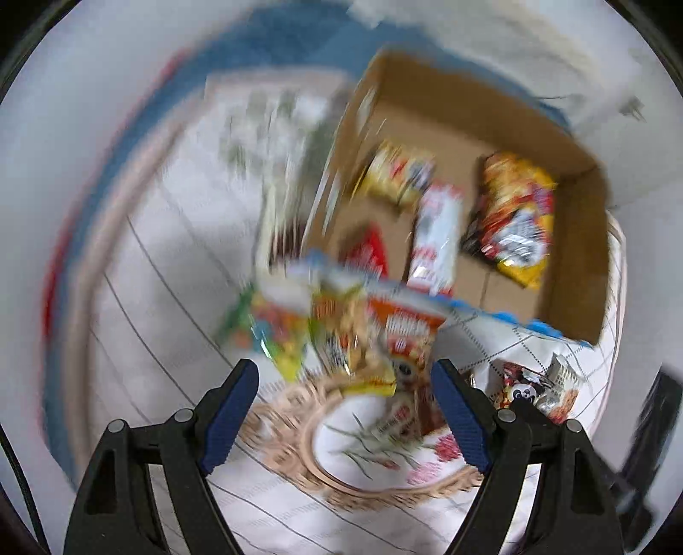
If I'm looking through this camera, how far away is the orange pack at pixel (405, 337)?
27.0 cm
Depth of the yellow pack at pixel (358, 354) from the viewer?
26.2 cm
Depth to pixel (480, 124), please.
24.4 cm
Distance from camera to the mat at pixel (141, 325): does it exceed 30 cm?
Nope
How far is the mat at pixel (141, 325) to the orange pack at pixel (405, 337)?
27.3 cm
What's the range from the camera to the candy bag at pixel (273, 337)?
24.7 cm
